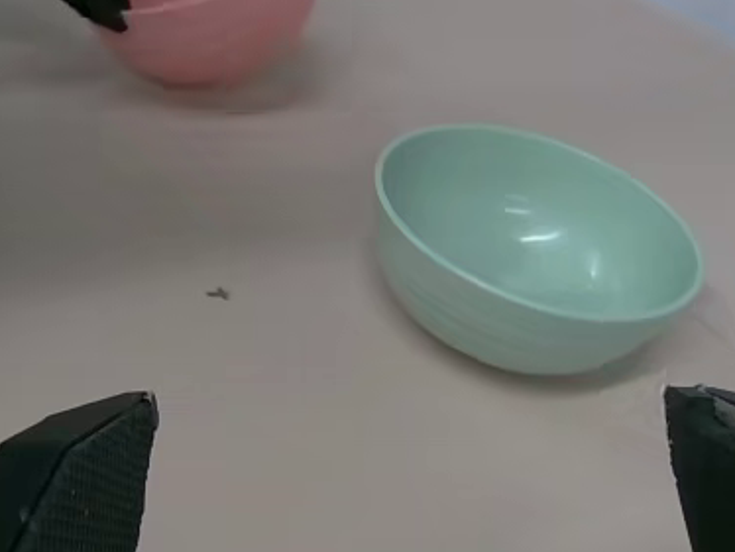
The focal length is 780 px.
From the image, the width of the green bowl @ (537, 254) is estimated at 11.3 centimeters.
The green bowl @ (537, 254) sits 33.6 centimeters from the camera.
